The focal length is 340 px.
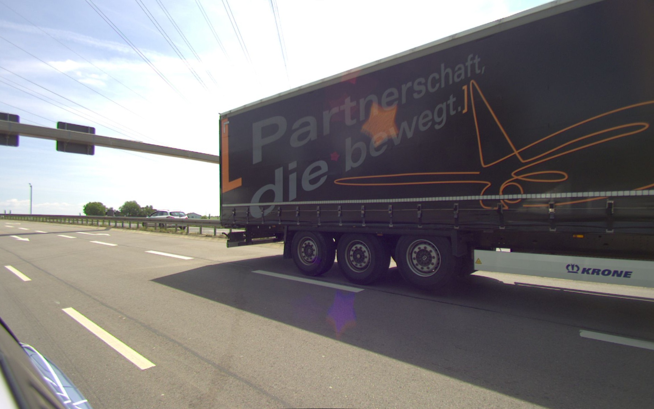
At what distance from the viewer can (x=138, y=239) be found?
658 inches

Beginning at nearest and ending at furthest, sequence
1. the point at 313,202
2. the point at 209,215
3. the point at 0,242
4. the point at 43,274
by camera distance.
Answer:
the point at 313,202 → the point at 43,274 → the point at 0,242 → the point at 209,215

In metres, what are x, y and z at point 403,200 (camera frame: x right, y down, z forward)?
(1.35, -0.04, 5.61)

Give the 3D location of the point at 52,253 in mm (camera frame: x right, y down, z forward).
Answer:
(-9412, 1682, 11870)

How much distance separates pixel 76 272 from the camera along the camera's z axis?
8.01 meters

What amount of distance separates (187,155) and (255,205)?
23.7 m

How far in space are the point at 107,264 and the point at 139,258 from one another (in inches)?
45.7

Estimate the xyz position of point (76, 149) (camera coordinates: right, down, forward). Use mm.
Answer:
(-17715, -3752, 24503)

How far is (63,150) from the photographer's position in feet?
78.4

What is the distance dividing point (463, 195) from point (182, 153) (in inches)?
1105

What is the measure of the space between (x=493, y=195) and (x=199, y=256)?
8.56 metres

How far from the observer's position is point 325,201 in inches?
265

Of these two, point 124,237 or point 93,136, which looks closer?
point 124,237

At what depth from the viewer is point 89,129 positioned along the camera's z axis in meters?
25.0

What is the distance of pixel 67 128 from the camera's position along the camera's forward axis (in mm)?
24137

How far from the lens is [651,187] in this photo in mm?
3693

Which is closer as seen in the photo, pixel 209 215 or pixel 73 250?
pixel 73 250

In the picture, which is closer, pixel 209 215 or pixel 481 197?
pixel 481 197

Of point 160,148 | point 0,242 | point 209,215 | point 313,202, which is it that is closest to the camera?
point 313,202

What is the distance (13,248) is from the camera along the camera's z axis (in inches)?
534

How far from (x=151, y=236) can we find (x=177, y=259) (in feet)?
33.9

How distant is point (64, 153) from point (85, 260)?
61.6ft

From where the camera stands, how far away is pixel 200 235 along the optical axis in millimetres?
17492
